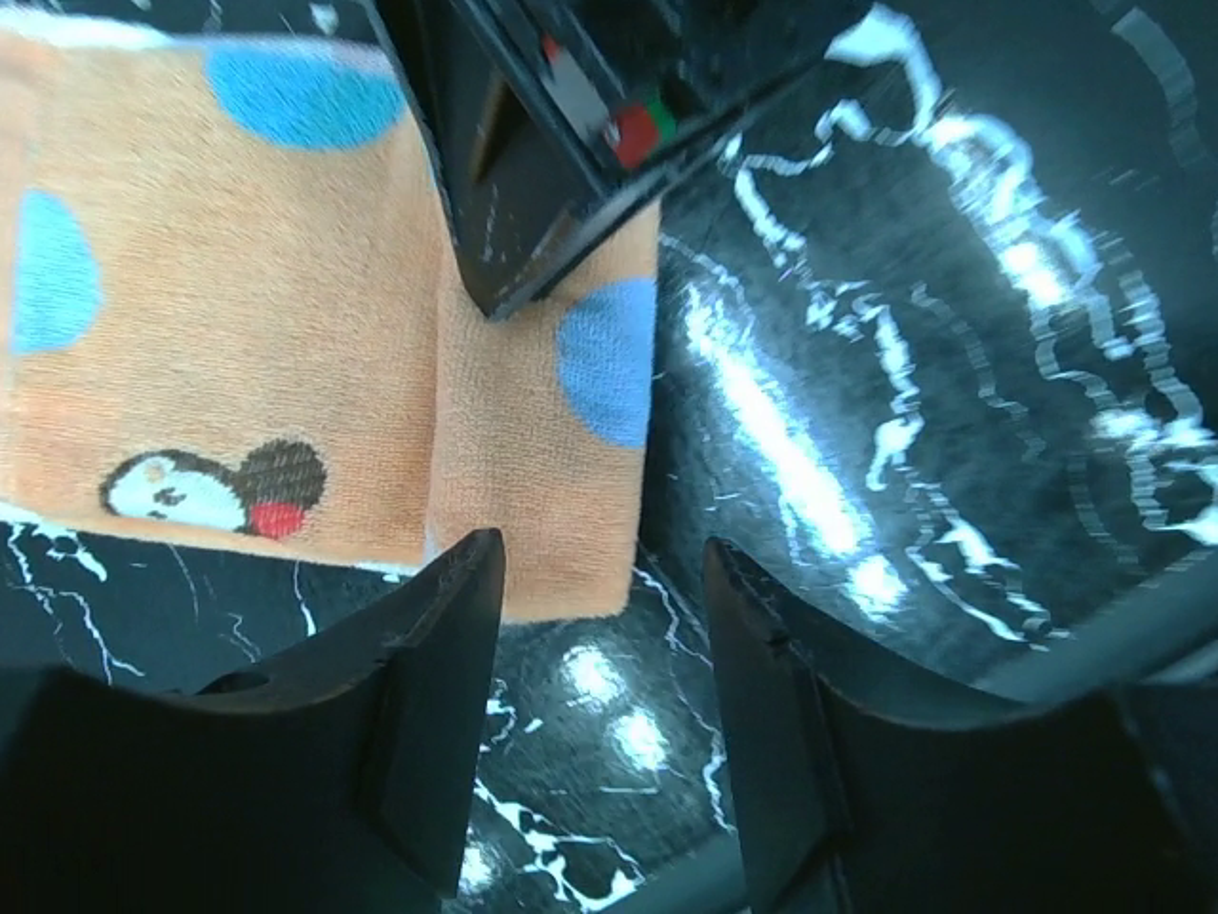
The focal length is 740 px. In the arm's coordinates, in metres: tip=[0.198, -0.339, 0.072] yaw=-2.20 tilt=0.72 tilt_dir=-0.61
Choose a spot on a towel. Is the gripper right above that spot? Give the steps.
Towel: at (252, 360)
Where the gripper would land: (606, 509)
Error right in the image ≈ -0.093 m
Error up in the image ≈ 0.038 m
Image right, in the arm's axes = (cos(yaw), sin(yaw)) = (cos(-2.20), sin(-2.20)) = (-0.589, -0.808)
Image up, in the arm's axes = (-sin(yaw), cos(yaw)) = (0.808, -0.589)
Move = error right * image right + error up * image up = -0.093 * (-0.589, -0.808) + 0.038 * (0.808, -0.589) = (0.085, 0.053) m
Goal = tip + move = (0.198, -0.339) + (0.085, 0.053) = (0.283, -0.286) m
Distance to move = sqrt(0.085^2 + 0.053^2) = 0.100 m
Lined up (within 0.02 m)? 0.100 >= 0.02, so no
